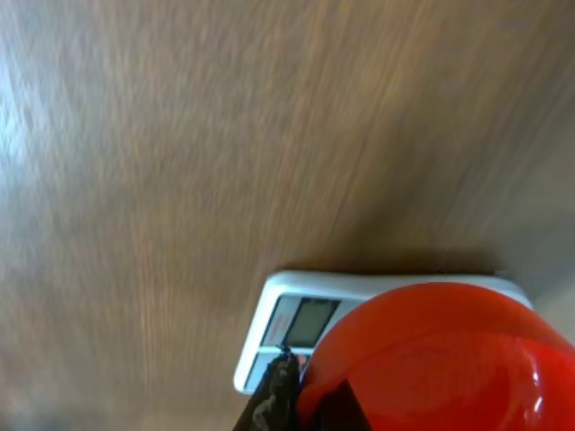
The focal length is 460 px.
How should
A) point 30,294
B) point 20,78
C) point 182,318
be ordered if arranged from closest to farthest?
point 20,78 → point 30,294 → point 182,318

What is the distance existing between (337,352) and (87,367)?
29.9 centimetres

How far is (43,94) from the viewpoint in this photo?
0.564 ft

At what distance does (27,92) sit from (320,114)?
110mm

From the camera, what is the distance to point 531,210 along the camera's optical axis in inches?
10.88

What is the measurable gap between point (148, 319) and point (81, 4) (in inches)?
7.76

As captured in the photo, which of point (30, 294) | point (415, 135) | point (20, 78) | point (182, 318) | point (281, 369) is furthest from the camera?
point (182, 318)

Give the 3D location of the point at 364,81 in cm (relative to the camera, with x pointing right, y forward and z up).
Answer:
(3.2, 18.9, 5.5)

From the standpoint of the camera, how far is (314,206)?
0.241 meters

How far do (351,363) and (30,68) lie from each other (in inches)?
5.98

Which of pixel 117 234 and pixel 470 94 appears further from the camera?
pixel 117 234

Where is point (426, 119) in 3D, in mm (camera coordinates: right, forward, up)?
(64, 209, 44)

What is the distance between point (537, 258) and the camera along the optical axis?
324 mm

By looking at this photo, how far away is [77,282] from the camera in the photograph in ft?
0.840

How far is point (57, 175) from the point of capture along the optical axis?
0.656ft

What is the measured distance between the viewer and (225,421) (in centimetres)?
45.6

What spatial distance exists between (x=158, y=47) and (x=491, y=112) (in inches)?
5.89

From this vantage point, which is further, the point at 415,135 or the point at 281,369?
the point at 415,135

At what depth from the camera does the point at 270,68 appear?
17.8 centimetres

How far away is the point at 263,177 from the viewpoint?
8.66 inches

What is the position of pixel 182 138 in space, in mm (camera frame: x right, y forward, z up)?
(-43, 195, 32)

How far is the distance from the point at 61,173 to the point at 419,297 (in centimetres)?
16.7
